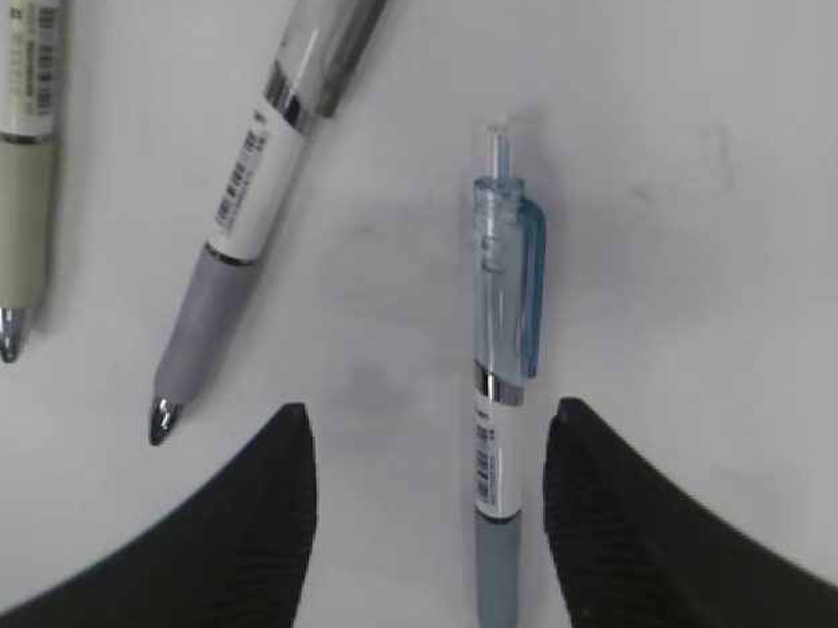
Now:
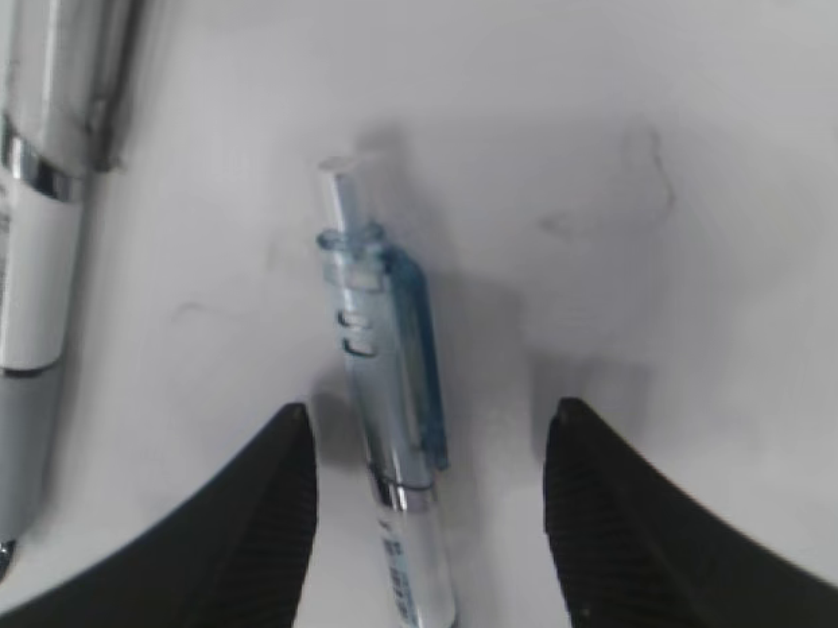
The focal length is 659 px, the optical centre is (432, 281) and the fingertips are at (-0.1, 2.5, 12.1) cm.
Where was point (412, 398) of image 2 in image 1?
[521, 314]
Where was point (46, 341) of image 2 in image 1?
[254, 241]
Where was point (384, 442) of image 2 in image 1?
[494, 344]
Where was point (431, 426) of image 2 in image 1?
[529, 340]
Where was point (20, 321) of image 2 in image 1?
[246, 220]
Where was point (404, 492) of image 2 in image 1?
[503, 387]
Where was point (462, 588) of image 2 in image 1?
[527, 485]
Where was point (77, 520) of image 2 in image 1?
[230, 400]
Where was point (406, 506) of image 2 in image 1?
[502, 398]
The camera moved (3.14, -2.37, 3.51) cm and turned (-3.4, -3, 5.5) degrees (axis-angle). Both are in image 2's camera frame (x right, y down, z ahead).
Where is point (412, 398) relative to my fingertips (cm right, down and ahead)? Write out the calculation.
Same point in image 1: (521, 314)
Lens distortion: small
Corrected for the turn = (521, 314) rotated by (3.4, 3, -5.5) degrees = (557, 265)
Disparity in x = 557 − 412 = 145 px
Pixels from centre = 557 − 432 = 125 px
Depth = (focal length × move right − pixels from centre × move ahead) ÷ disparity = (659 × 3.14 − 125 × 3.51) ÷ 145 = (2069.26 − 438.75) ÷ 145 = 1630.51 ÷ 145 = 11.2 cm
Right of the camera = (x − centre x) × depth ÷ focal length = (412 − 432) × 11.2 ÷ 659 = -0.3 cm
Down from the camera = (y − centre y) × depth ÷ focal length = (398 − 281) × 11.2 ÷ 659 = 2.0 cm
From the fingertips = (right, down, depth) − fingertips = (-0.3, 2.0, 11.2) − (-0.1, 2.5, 12.1) = (-0.2, -0.5, -0.9) cm
Between the fingers? yes
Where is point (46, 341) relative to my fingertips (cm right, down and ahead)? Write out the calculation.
Same point in image 1: (254, 241)
Lens distortion: small
Corrected for the turn = (254, 241) rotated by (3.4, 3, -5.5) degrees = (285, 218)
Disparity in x = 285 − 46 = 239 px
Pixels from centre = 285 − 432 = -147 px
Depth = (focal length × move right − pixels from centre × move ahead) ÷ disparity = (659 × 3.14 − (-147) × 3.51) ÷ 239 = (2069.26 − (-515.97)) ÷ 239 = 2585.23 ÷ 239 = 10.8 cm
Right of the camera = (x − centre x) × depth ÷ focal length = (46 − 432) × 10.8 ÷ 659 = -6.3 cm
Down from the camera = (y − centre y) × depth ÷ focal length = (341 − 281) × 10.8 ÷ 659 = 1.0 cm
From the fingertips = (right, down, depth) − fingertips = (-6.3, 1.0, 10.8) − (-0.1, 2.5, 12.1) = (-6.2, -1.5, -1.3) cm
Between the fingers? no
